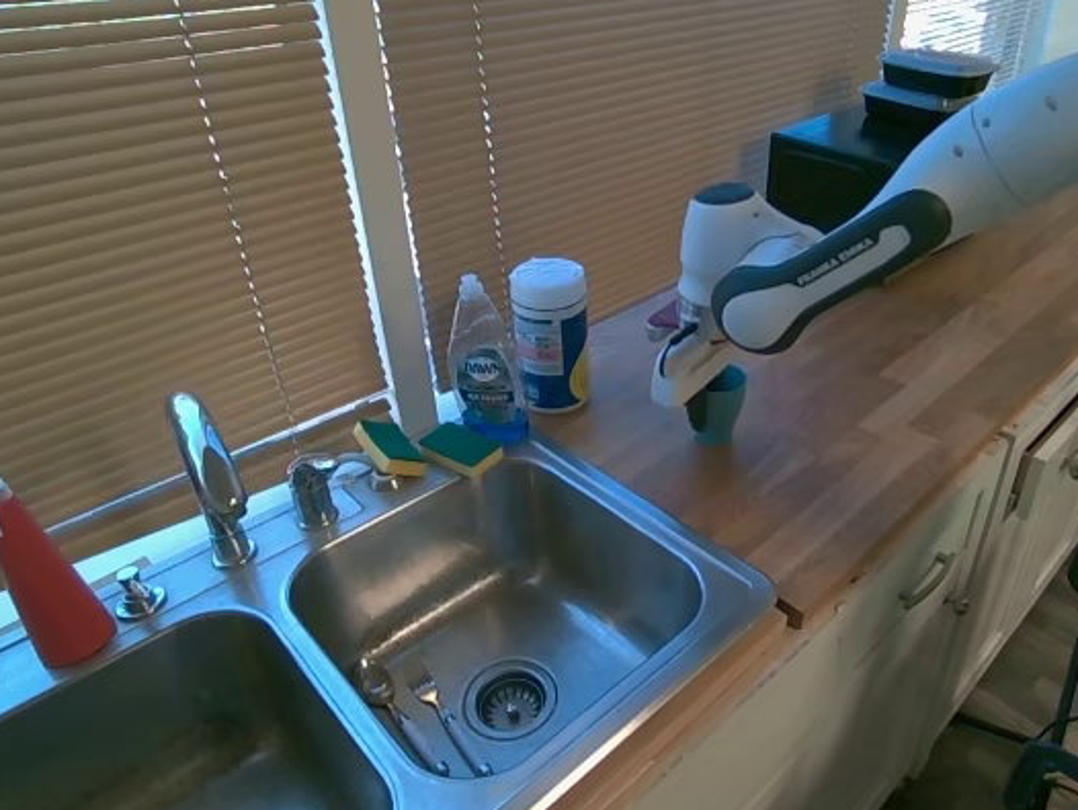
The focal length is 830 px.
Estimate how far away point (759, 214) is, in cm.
90.3
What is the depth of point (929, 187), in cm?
73.8
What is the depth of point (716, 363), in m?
1.043
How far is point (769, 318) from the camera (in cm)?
82.9
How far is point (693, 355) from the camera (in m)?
0.982
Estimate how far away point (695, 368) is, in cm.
100.7
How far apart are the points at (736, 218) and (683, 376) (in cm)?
19.9
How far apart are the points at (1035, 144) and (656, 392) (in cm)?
48.4
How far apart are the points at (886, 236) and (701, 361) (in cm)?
31.7
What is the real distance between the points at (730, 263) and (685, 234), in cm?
6.2
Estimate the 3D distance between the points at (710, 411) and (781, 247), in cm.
30.0
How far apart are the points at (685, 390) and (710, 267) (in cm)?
15.9
